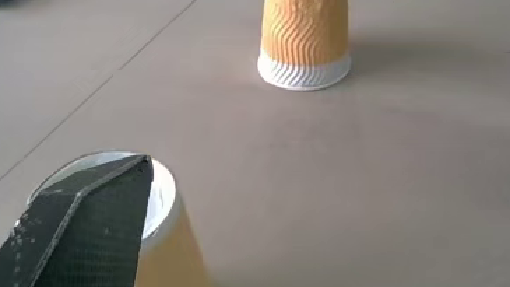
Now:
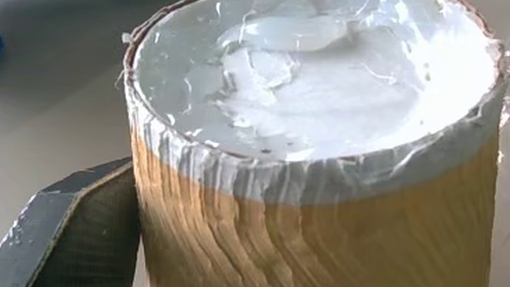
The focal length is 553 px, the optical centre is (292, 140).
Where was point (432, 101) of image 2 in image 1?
out of view
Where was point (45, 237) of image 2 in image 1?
on the gripper
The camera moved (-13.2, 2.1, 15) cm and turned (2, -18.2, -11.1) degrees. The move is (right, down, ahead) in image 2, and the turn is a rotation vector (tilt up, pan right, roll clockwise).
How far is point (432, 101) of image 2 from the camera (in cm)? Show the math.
In image 1: out of view, so can't triangulate
Depth ≈ 7.6 cm
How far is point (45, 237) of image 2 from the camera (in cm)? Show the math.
In image 1: it moves with the camera, so can't triangulate
Depth ≈ 6.8 cm
